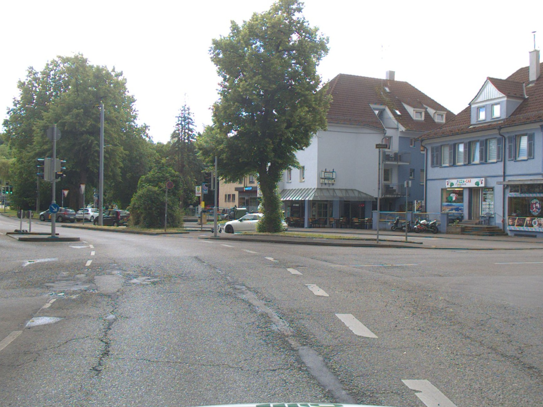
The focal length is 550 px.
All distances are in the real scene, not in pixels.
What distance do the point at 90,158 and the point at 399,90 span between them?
1395 inches

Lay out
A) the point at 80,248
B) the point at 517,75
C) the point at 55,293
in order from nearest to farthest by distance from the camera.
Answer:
the point at 55,293 → the point at 80,248 → the point at 517,75

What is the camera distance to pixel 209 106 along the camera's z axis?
2684cm

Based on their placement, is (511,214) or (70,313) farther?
(511,214)

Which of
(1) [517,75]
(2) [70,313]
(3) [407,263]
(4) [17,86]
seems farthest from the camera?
(4) [17,86]

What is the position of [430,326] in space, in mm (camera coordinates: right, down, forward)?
(2101, 1555, 7274)

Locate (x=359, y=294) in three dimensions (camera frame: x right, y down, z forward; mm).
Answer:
(1569, 1554, 9838)

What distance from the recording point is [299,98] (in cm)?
2553

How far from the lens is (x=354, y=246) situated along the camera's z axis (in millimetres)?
23346

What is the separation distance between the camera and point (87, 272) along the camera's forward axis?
1280cm

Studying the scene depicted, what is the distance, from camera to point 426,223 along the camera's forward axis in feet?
129

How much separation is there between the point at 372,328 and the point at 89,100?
198 feet

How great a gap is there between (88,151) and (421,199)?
3677 centimetres

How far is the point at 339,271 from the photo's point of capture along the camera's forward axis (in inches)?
538

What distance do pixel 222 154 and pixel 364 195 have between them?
21.1 meters

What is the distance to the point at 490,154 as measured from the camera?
39.8m

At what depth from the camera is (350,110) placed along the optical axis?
50.8 meters

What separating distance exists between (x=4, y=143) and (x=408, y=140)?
53.3 meters

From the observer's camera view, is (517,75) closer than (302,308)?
No

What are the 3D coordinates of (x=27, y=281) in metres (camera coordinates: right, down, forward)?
(-5.07, 1.56, 11.39)

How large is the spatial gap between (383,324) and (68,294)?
219 inches

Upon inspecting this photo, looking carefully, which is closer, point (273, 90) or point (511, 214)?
point (273, 90)

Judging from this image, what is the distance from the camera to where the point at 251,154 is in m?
30.7
